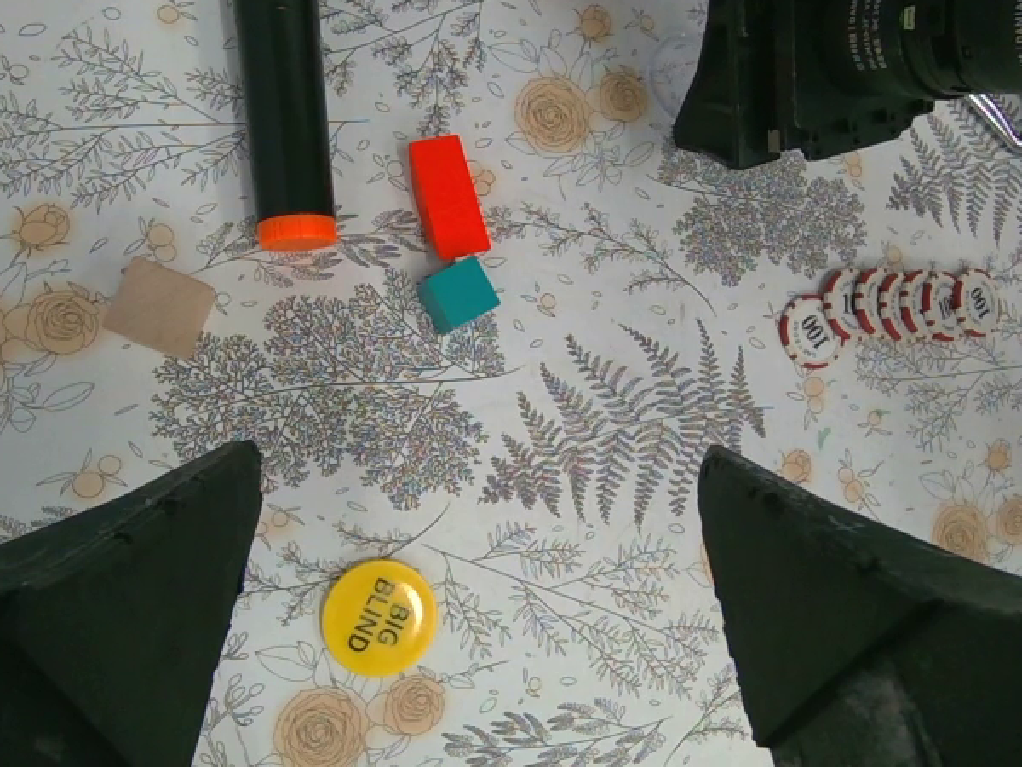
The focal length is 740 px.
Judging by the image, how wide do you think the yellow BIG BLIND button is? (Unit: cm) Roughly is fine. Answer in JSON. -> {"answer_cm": 5}
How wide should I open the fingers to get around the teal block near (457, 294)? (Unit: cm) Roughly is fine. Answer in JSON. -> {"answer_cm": 3}
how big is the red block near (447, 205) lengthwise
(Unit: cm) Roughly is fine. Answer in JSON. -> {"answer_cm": 5}
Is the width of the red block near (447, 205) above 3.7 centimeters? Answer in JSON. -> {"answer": false}
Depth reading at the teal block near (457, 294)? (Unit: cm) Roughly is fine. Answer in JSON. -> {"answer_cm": 32}
